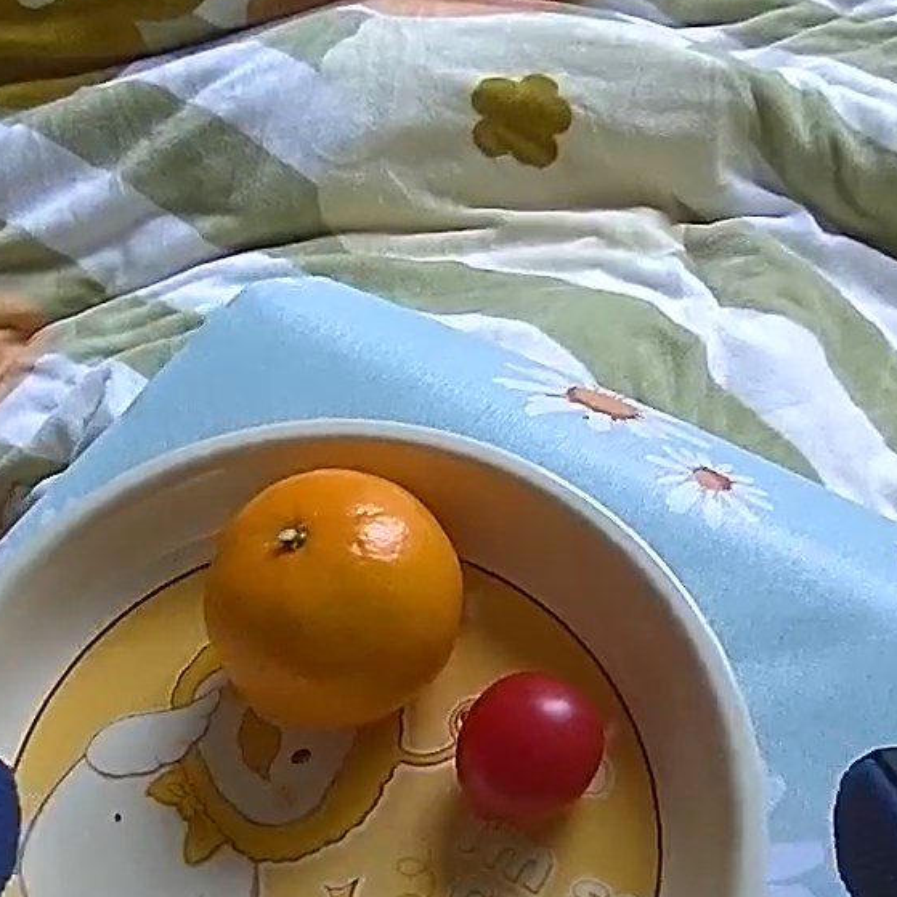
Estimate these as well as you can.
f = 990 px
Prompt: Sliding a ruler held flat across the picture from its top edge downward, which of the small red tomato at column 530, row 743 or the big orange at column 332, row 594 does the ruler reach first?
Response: the big orange

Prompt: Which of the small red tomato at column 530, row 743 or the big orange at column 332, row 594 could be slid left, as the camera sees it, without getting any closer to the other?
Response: the big orange

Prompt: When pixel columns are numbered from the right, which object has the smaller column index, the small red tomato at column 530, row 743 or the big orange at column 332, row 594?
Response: the small red tomato

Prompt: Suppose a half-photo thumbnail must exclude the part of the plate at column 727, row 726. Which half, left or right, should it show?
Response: left

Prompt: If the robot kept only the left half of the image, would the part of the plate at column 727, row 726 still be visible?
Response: no

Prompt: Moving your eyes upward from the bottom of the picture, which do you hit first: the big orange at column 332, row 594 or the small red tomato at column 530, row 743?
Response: the small red tomato

